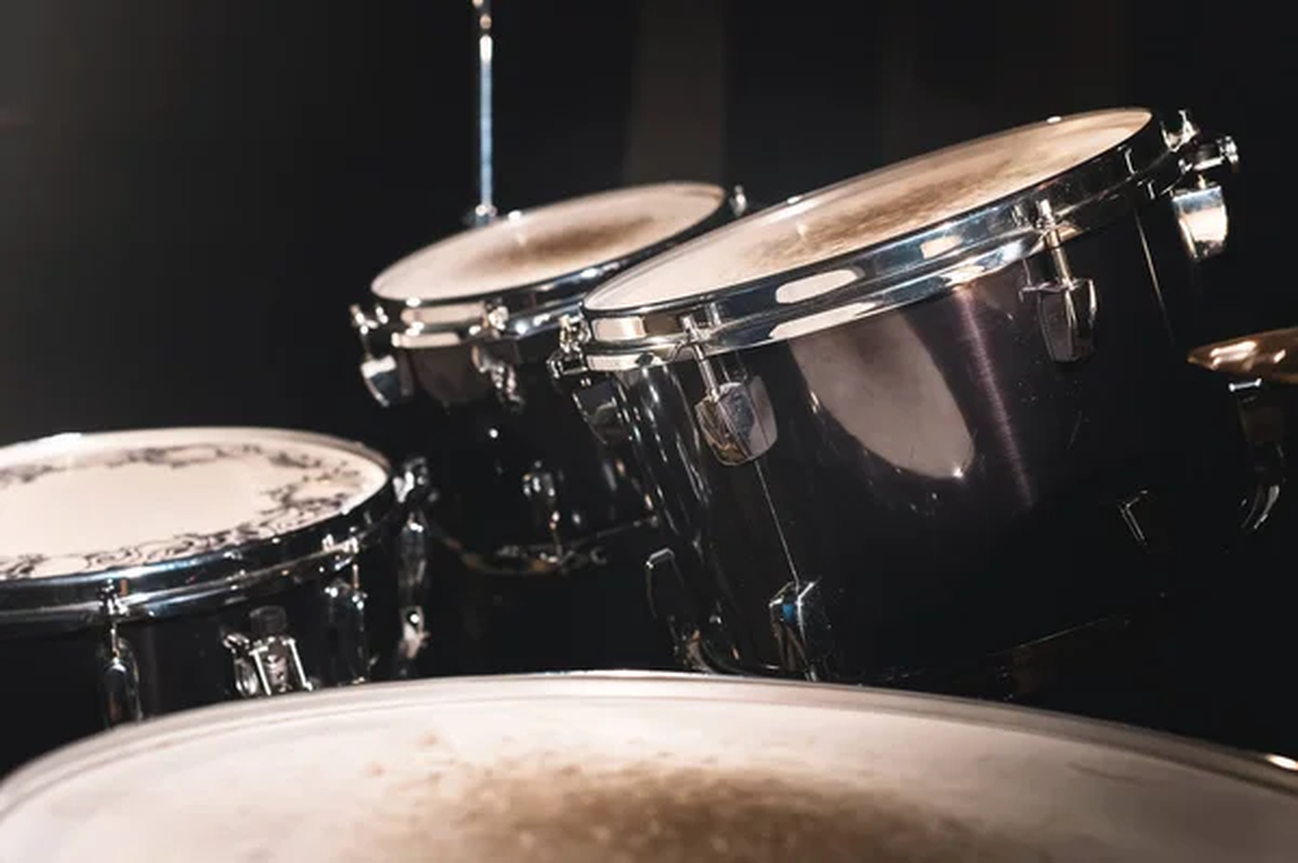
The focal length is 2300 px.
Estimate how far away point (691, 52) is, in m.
1.716
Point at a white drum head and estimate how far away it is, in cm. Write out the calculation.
Position in the image: (870, 210)
Edge pixels: (589, 306), (1147, 115)
Size in the image = sqrt((1147 - 589)**2 + (306 - 115)**2) = 590 px
True size ~ 31.7 cm
Distance from the camera = focal length * true size / size in the image = 2300 * 31.7 / 590 = 123.6 cm
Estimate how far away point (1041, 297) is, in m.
1.061
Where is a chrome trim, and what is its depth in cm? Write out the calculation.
Position in the image: (907, 256)
Edge pixels: (589, 366), (1232, 152)
Size in the image = sqrt((1232 - 589)**2 + (366 - 152)**2) = 678 px
True size ~ 31.6 cm
Distance from the camera = focal length * true size / size in the image = 2300 * 31.6 / 678 = 107.2 cm
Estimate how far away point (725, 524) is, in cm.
114.0
